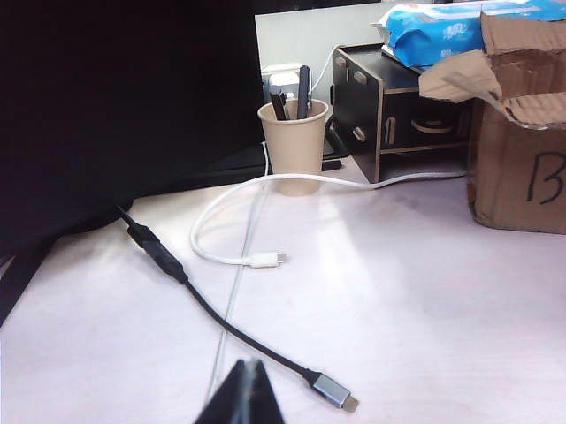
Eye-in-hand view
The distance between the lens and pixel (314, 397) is 241 millimetres.
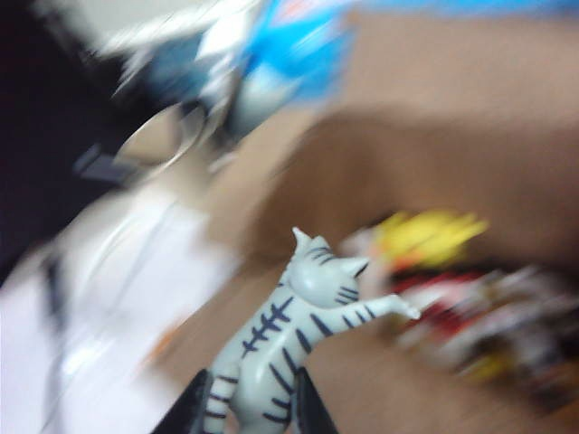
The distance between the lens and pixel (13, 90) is 321 millimetres.
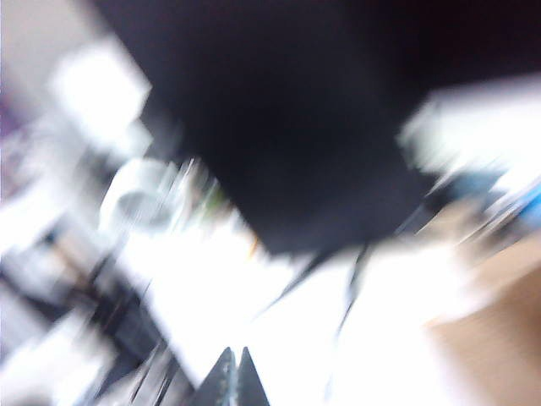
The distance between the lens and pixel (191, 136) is 645 millimetres.
